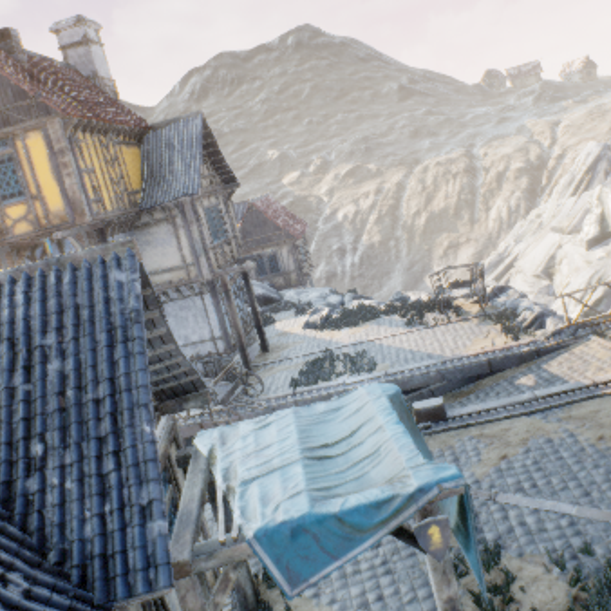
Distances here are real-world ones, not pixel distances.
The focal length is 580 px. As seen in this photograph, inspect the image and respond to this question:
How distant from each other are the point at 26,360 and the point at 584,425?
36.9ft

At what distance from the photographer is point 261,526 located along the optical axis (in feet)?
21.7

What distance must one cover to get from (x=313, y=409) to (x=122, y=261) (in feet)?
13.0

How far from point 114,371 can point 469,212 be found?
6181cm

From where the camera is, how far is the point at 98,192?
56.4 feet

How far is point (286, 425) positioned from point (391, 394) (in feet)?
5.55

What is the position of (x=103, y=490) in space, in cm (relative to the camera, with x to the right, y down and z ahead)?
(-200, 179, 600)

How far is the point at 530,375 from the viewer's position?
16.7 metres

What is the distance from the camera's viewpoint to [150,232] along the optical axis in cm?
2069

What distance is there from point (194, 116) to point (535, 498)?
56.0 feet

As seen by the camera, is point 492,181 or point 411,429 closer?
point 411,429

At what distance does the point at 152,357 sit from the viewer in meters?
9.08

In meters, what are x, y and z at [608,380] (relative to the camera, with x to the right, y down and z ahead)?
(7.31, 1.73, 14.16)

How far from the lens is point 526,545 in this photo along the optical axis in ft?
32.5

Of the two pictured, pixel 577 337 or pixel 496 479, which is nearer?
pixel 496 479

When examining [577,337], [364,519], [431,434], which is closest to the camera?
[364,519]

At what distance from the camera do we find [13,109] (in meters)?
15.9

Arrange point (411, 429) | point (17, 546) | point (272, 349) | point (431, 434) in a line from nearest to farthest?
point (17, 546) < point (411, 429) < point (431, 434) < point (272, 349)

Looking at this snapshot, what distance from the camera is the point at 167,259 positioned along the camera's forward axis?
20.9 m

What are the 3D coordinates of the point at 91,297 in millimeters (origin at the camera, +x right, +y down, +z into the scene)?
(-2573, -137, 7012)

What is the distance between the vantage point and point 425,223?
65.0 metres

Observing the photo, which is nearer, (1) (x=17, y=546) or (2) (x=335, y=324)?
(1) (x=17, y=546)

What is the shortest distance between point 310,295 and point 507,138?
56165 mm
